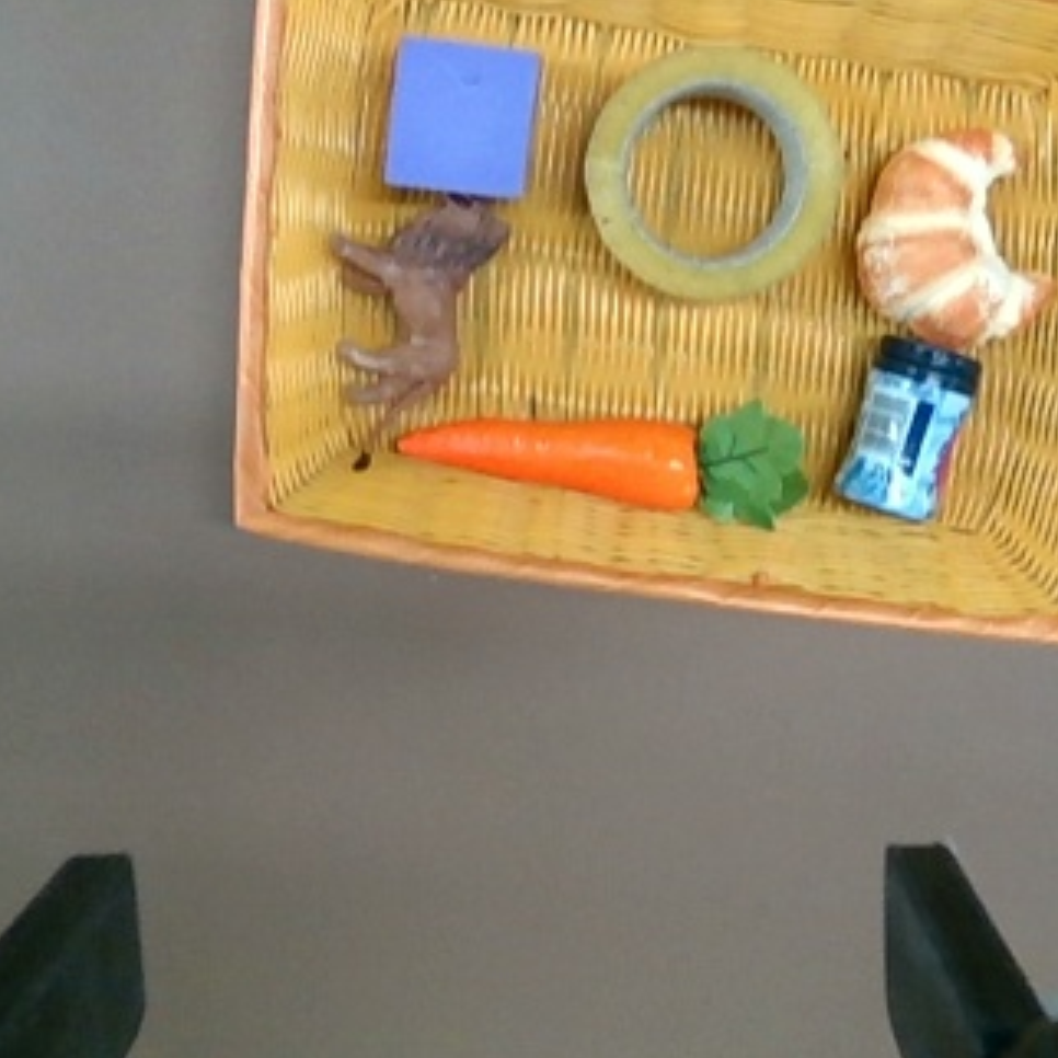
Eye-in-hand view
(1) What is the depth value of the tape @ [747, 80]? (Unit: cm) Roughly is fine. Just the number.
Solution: 56
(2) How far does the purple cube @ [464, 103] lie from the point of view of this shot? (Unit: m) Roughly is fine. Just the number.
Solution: 0.53
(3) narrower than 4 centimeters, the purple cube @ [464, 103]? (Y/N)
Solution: N.
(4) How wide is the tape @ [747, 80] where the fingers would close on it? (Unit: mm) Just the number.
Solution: 111
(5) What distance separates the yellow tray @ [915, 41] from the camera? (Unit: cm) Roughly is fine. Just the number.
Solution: 56
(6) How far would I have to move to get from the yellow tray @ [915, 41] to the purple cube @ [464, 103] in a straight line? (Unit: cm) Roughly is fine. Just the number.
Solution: 20
